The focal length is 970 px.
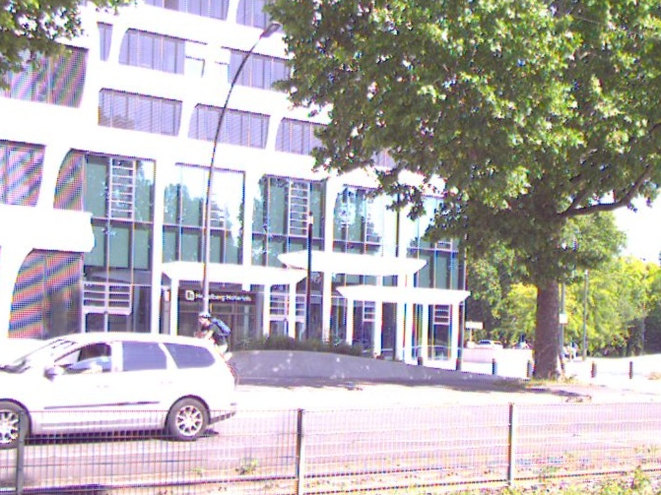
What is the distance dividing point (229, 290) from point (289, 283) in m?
4.13

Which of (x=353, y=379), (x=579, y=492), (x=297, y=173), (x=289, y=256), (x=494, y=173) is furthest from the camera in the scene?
(x=297, y=173)

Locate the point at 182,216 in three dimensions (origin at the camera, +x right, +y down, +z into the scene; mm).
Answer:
(-8780, -1663, 57477)

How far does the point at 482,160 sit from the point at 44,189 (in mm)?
17058

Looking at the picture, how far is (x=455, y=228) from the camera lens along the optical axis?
97.3 ft

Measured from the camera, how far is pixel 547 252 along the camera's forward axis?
31.4 metres

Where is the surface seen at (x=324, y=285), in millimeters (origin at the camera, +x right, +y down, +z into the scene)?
(-410, 2393, 62084)

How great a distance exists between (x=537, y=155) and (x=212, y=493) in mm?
19656

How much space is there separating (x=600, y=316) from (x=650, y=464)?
63562mm

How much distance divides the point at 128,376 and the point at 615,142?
15.7 meters

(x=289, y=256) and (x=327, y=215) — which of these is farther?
(x=327, y=215)

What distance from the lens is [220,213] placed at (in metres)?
58.8

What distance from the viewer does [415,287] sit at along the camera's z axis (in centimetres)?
5915

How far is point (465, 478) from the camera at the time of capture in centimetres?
1084

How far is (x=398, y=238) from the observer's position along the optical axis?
6533 centimetres

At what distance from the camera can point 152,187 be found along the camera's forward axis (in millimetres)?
56357

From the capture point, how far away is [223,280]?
184 feet

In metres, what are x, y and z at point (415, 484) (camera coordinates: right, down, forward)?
(0.92, 2.51, 10.49)

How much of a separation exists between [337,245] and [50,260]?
19.9 m

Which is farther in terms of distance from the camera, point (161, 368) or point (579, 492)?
point (161, 368)

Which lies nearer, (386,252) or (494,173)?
(494,173)

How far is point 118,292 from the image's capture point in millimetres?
54972

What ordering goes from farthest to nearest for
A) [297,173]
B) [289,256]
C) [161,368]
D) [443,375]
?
[297,173] → [289,256] → [443,375] → [161,368]
